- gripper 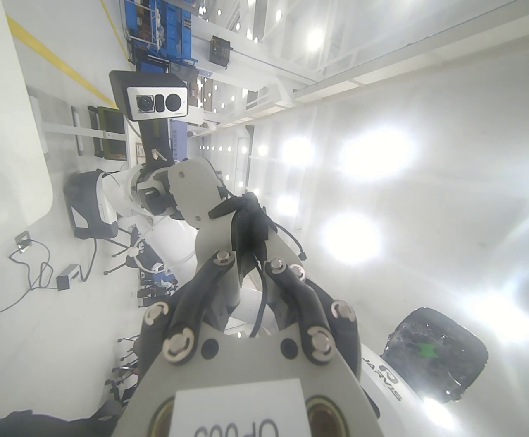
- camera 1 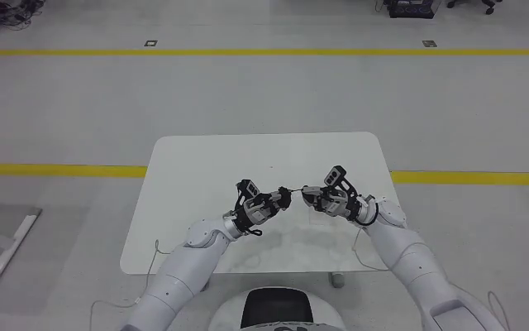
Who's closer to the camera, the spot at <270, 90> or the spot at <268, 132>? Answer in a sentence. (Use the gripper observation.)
Between the spot at <270, 90> and the spot at <268, 132>, the one more in the foreground is the spot at <270, 90>.

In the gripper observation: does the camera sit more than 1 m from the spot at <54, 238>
yes

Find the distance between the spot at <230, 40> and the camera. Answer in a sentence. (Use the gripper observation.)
The depth of the spot at <230, 40> is 4.32 m.

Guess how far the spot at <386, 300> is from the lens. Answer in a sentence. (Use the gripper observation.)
The spot at <386, 300> sits 3.25 m from the camera.

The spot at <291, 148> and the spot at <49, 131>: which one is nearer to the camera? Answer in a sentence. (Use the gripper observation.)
Of the spot at <291, 148> and the spot at <49, 131>, the shallower in depth is the spot at <49, 131>.

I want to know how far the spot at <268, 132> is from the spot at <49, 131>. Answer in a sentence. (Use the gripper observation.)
The actual distance between the spot at <268, 132> and the spot at <49, 131> is close to 5.40 m.

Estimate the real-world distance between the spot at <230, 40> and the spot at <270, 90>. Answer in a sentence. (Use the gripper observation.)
The 3D distance between the spot at <230, 40> and the spot at <270, 90> comes to 1.38 m.

